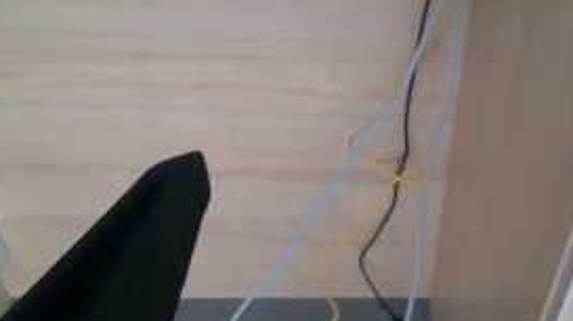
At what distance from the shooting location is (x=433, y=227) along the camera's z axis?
3.559 ft

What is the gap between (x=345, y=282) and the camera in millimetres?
1223

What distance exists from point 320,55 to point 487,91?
0.282 m

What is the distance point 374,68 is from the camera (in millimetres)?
903

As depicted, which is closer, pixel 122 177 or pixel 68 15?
pixel 68 15

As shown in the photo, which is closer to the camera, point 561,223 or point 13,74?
point 561,223

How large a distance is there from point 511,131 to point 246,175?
56.0cm

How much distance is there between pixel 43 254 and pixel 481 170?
0.826m

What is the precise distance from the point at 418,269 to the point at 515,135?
0.665m

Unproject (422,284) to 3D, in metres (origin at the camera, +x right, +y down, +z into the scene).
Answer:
(0.242, 0.224, 1.195)

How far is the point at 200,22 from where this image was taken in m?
0.895

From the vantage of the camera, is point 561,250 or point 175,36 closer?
point 561,250

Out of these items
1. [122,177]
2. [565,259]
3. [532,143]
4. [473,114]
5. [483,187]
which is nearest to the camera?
[565,259]

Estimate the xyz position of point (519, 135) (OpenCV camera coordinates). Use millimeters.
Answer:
(188, -20, 538)

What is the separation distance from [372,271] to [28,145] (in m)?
0.569

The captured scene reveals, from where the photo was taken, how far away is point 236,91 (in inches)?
37.80

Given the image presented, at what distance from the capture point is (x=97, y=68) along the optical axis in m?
0.963

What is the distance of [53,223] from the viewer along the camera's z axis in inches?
46.69

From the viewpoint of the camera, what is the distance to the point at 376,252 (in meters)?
1.164

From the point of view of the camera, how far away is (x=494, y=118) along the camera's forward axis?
0.639 metres

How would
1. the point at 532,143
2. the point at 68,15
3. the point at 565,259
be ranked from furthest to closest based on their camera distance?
the point at 68,15, the point at 532,143, the point at 565,259

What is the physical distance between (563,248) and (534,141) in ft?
0.349

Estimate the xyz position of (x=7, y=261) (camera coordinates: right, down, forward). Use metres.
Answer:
(-0.460, 0.175, 1.268)
